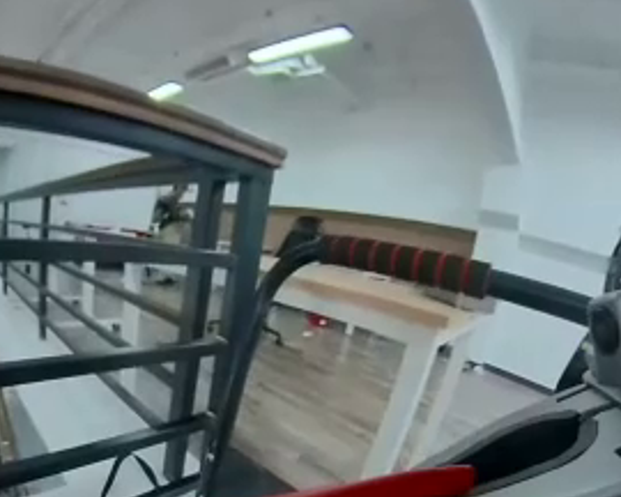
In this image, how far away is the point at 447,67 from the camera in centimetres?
417.3

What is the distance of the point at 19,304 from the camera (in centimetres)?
213.0

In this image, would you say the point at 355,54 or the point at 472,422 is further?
the point at 355,54

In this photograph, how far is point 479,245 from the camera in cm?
394.3

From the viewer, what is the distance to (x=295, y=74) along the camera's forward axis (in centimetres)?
404.4

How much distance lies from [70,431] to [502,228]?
4.219m

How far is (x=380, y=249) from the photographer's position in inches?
16.64

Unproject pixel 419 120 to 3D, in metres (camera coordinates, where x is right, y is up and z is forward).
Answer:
(1.335, 1.552, 4.456)

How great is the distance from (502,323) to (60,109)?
4.295 meters

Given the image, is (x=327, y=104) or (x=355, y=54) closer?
(x=355, y=54)

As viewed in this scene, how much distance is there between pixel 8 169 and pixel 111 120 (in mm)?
6917

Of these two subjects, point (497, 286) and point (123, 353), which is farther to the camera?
point (123, 353)

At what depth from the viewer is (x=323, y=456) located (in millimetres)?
1337

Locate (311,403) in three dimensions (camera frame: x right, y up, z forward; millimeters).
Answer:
(39, -863, 1869)

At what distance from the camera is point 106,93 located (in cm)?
43.2

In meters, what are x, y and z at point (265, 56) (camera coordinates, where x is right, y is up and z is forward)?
(-0.386, 2.123, 3.844)

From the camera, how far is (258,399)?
5.812 ft

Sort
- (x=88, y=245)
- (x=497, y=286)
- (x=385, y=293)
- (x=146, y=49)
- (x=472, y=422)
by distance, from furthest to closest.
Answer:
1. (x=146, y=49)
2. (x=472, y=422)
3. (x=385, y=293)
4. (x=88, y=245)
5. (x=497, y=286)

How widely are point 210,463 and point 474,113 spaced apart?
4.554 m

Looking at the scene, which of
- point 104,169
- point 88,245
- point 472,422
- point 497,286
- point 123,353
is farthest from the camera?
point 472,422

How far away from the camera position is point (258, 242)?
725 millimetres

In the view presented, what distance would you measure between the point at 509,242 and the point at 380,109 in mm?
2223

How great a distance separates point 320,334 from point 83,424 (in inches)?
108.93
